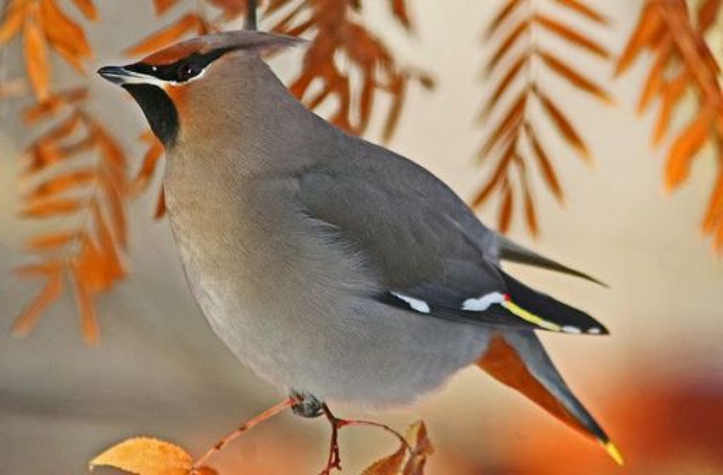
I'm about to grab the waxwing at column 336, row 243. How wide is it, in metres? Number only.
0.074
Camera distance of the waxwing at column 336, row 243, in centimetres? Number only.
62.3
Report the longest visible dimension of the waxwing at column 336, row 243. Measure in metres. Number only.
0.185
